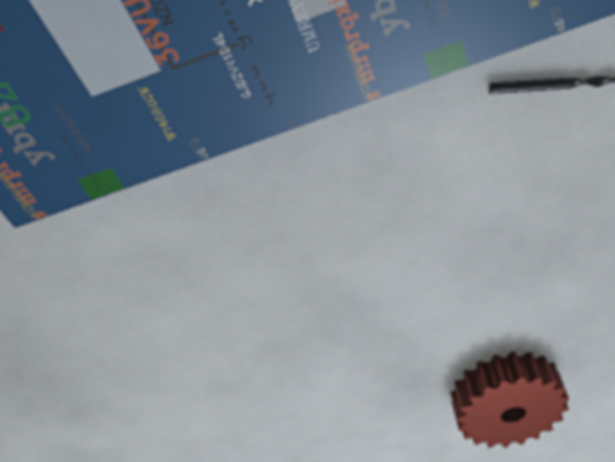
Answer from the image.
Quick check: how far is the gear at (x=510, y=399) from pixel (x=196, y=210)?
14.9 cm
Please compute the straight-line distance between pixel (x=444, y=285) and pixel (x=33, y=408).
16.6 cm
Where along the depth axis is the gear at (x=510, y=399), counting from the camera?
33.1 cm
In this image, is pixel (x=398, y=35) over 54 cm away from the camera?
No
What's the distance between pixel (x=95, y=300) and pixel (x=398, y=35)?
14.2 cm
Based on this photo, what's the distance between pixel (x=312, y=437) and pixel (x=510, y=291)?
11.0 cm
